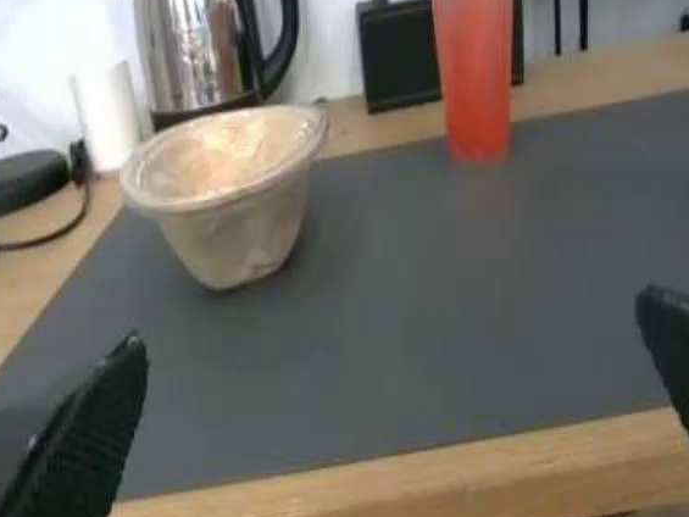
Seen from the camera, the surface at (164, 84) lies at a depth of 73.7cm.
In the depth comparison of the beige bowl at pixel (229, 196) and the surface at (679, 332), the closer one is the surface at (679, 332).
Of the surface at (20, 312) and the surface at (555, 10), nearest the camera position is the surface at (20, 312).
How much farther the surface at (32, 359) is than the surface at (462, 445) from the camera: 12.6cm.
